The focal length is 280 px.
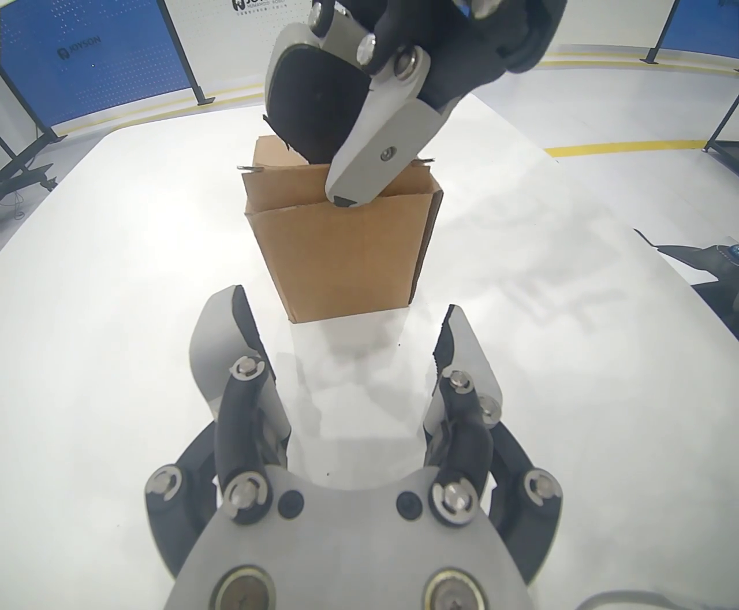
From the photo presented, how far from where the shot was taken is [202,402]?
151 mm

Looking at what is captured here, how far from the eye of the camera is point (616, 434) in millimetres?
130

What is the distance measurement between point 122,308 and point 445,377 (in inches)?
8.99

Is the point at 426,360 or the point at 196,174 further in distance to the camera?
the point at 196,174

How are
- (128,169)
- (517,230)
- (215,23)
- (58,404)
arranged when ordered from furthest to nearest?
(215,23) → (128,169) → (517,230) → (58,404)

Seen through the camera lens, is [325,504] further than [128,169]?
No

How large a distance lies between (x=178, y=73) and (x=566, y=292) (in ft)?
10.782

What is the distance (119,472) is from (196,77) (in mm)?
3241

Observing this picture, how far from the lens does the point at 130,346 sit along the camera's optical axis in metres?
0.176

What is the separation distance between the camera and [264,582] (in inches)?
1.83

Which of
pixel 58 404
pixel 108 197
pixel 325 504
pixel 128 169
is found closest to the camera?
pixel 325 504

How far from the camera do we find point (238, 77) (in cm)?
232.2

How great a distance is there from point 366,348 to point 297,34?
0.479ft

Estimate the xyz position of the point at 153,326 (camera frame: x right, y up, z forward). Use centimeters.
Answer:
(-13.7, -1.1, 18.4)

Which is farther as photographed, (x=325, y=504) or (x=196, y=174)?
(x=196, y=174)

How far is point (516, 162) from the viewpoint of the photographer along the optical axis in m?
0.295

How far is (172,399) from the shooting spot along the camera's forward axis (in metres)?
0.153

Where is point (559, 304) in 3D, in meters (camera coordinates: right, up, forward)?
(0.137, 0.004, 0.180)

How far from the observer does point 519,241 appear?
8.58 inches

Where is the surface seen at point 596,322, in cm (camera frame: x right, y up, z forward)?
(15.6, -0.7, 16.9)

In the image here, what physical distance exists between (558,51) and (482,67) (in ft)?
13.172

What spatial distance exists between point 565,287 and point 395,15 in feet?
0.636

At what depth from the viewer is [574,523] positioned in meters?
0.110
